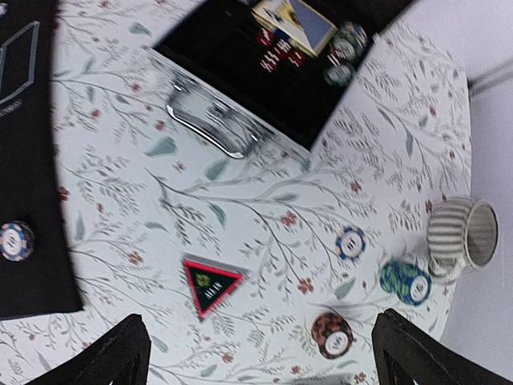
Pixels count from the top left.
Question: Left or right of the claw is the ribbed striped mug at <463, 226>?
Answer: right

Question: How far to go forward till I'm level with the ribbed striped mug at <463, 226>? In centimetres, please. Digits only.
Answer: 14.7

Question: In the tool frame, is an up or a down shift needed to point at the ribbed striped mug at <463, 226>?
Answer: down

